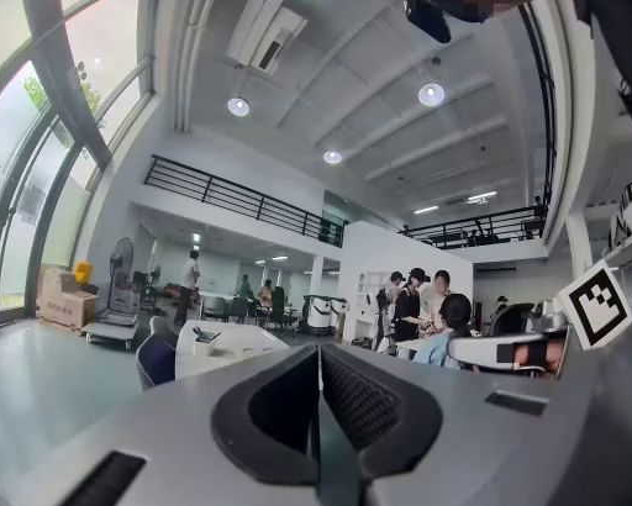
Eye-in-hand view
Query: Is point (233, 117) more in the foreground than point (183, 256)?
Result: Yes
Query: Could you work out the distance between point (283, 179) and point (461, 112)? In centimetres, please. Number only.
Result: 542
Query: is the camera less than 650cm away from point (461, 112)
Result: Yes
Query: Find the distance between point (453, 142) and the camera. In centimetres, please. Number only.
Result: 427
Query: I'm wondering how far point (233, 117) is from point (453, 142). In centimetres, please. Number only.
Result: 656
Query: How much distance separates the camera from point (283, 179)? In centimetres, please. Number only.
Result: 534
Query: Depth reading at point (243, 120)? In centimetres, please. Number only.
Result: 463
